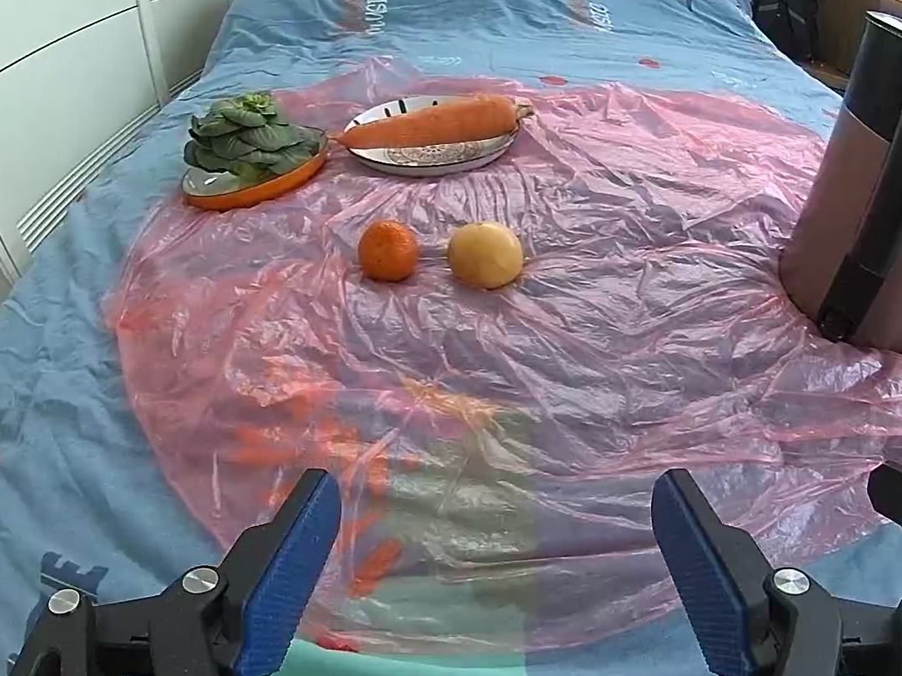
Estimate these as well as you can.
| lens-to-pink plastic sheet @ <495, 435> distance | 27 centimetres. |
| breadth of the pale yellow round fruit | 5 centimetres. |
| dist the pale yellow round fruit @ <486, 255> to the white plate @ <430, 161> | 19 centimetres. |
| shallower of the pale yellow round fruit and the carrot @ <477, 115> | The pale yellow round fruit. |
